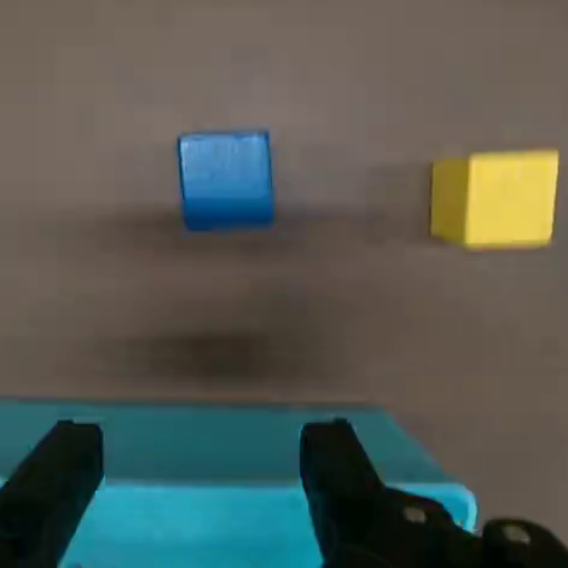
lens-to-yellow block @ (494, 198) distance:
25.4 centimeters
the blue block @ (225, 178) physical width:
5.1 centimeters
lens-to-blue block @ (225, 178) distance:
24.9 centimeters
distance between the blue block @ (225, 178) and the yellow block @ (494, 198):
14.8 centimeters
